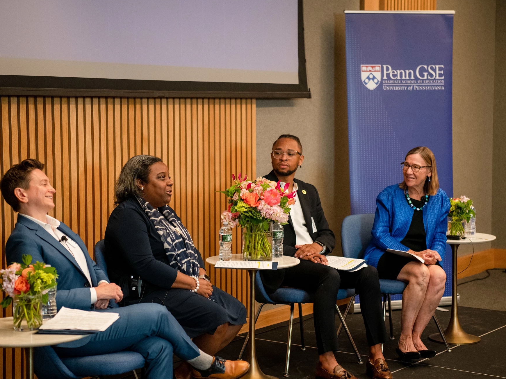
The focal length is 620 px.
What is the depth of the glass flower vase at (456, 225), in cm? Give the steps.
Edges: (456, 217), (456, 235)
Physical span ≈ 14.6 cm
Span in the image = 235 - 217 = 18 px
Depth = focal length · physical span / span in the image = 620 · 14.6 / 18 = 502.9 cm
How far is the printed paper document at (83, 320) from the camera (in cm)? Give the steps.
Edges: (38, 333), (118, 315)
Physical span ≈ 32.8 cm
Span in the image = √((118 - 38)² + (333 - 315)²) = 82 px
Depth = focal length · physical span / span in the image = 620 · 32.8 / 82 = 248.0 cm
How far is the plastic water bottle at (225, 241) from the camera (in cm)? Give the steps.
Edges: (225, 221), (225, 260)
Physical span ≈ 24.2 cm
Span in the image = 260 - 221 = 39 px
Depth = focal length · physical span / span in the image = 620 · 24.2 / 39 = 384.7 cm
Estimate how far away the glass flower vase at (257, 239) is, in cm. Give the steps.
Edges: (260, 222), (260, 261)
Physical span ≈ 23.5 cm
Span in the image = 261 - 222 = 39 px
Depth = focal length · physical span / span in the image = 620 · 23.5 / 39 = 373.6 cm
